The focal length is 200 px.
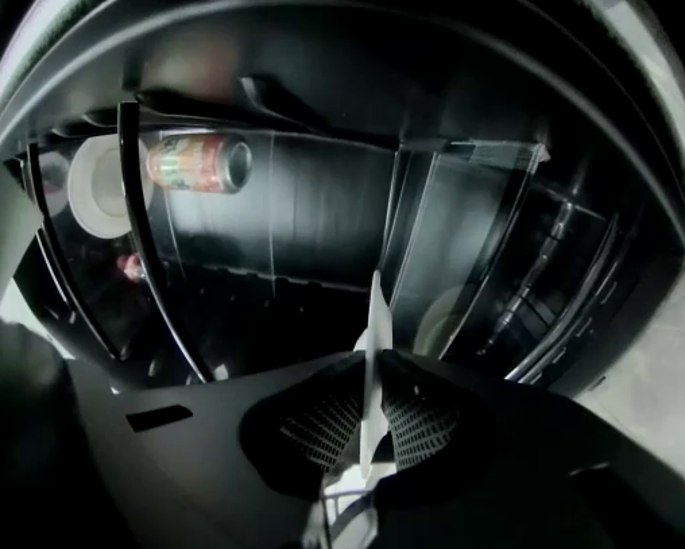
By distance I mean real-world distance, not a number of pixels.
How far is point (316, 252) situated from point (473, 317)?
296 millimetres

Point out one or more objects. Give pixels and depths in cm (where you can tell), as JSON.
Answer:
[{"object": "food plate", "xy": [100, 188]}, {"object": "can", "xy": [196, 161], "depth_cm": 15.6}]

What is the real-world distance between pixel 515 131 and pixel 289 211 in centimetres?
33.5

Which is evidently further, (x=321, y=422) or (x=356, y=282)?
(x=356, y=282)

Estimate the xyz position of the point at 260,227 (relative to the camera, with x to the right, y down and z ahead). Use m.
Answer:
(-0.151, -0.084, 0.362)

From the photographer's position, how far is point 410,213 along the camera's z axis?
8.62 inches

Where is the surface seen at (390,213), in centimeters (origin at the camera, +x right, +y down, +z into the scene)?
(7.9, -10.2, 32.4)

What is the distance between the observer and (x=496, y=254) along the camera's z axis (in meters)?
0.08

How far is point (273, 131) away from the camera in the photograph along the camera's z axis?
267 millimetres

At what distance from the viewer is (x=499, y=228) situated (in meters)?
0.08

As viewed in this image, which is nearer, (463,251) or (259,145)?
(463,251)

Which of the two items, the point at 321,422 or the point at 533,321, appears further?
the point at 533,321

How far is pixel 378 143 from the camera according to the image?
26.8 cm

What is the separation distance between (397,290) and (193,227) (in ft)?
1.33

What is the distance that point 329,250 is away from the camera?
1.241ft

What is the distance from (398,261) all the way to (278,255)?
244 mm

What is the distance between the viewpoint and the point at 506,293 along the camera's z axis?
0.791 feet

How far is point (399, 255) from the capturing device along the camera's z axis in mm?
244
